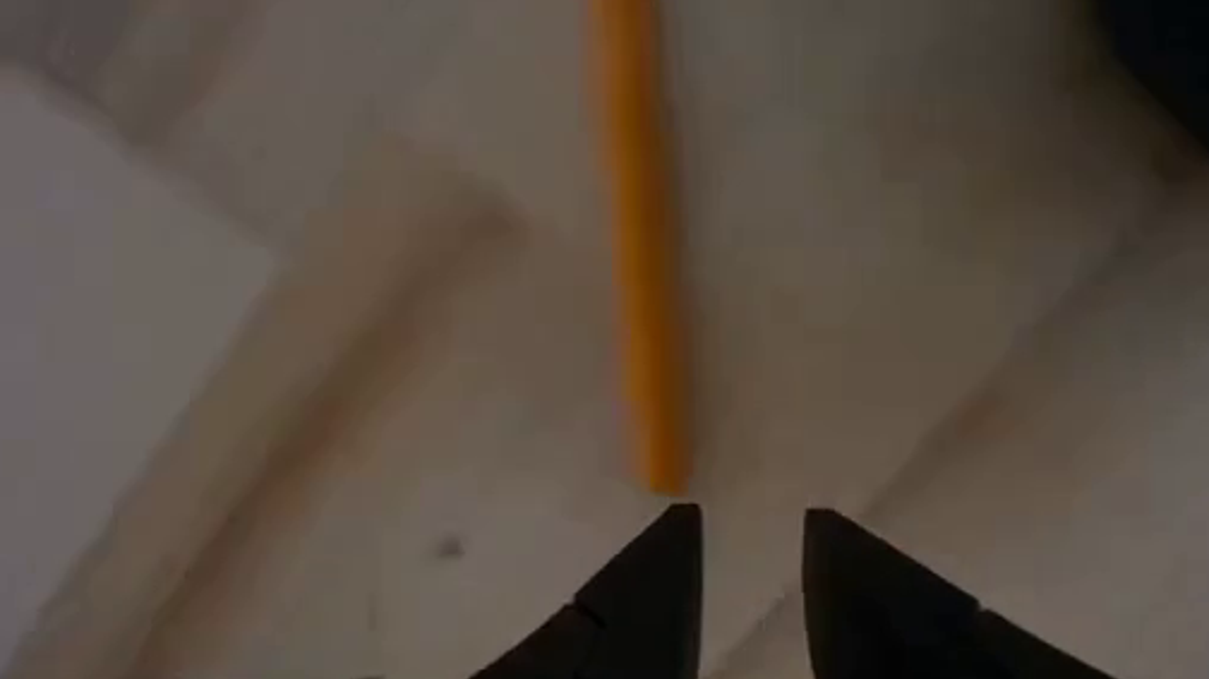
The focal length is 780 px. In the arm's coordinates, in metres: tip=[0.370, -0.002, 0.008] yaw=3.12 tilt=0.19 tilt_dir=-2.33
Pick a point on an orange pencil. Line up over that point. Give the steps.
Orange pencil: at (636, 219)
Where the gripper would land: (742, 512)
Offset right in the image ~ -0.016 m
Offset up in the image ~ 0.047 m
Image right, in the arm's axes = (cos(yaw), sin(yaw)) = (cos(3.12), sin(3.12)) = (-1.000, 0.022)
Image up, in the arm's axes = (-sin(yaw), cos(yaw)) = (-0.022, -1.000)
Move = offset right * image right + offset up * image up = -0.016 * (-1.000, 0.022) + 0.047 * (-0.022, -1.000) = (0.015, -0.047) m
Goal = tip + move = (0.370, -0.002) + (0.015, -0.047) = (0.385, -0.049) m
Distance to move = sqrt(0.015**2 + (-0.047)**2) = 0.049 m
Lined up already (within 0.02 m)? 0.049 >= 0.02, so no
